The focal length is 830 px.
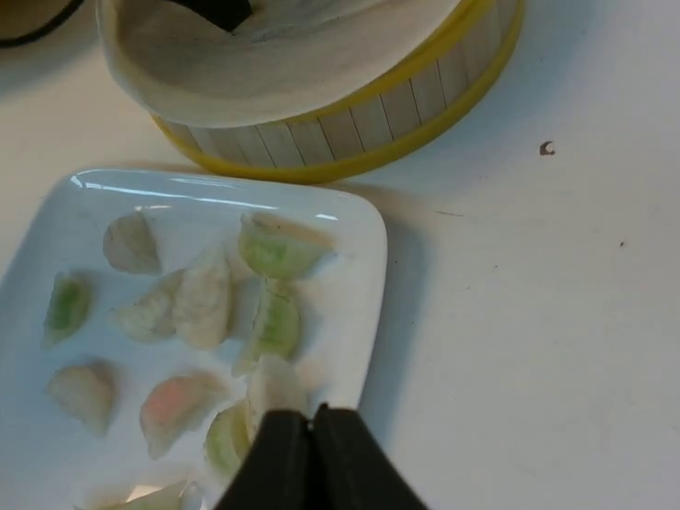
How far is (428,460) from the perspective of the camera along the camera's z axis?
403 mm

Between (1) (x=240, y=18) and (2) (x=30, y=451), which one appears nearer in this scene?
(2) (x=30, y=451)

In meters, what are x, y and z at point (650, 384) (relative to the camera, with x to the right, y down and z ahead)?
(0.143, 0.060, 0.398)

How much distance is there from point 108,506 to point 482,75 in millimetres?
319

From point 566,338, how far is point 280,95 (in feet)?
0.644

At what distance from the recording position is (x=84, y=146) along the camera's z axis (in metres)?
0.572

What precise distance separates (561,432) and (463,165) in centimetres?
16.6

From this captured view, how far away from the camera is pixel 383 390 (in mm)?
427

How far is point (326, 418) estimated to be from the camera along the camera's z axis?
11.2cm

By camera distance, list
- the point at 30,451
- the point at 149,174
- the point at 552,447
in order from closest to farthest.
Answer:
the point at 552,447
the point at 30,451
the point at 149,174

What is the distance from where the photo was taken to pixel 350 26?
51.8 cm

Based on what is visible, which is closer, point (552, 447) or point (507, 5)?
point (552, 447)

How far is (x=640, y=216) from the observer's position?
44.4 centimetres

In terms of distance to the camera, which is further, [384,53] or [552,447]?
[384,53]

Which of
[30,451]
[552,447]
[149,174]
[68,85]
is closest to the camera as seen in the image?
[552,447]

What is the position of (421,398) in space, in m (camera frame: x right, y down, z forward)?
(0.041, 0.072, 0.420)

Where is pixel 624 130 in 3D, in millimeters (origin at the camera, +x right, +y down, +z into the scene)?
(157, -69, 474)

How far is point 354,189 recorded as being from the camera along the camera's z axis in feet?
1.632

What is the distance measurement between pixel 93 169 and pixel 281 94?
141 mm

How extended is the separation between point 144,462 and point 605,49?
0.354 m

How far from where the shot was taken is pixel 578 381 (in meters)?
0.407

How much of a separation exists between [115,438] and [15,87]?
31.7cm

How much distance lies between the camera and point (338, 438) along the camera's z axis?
0.104 meters
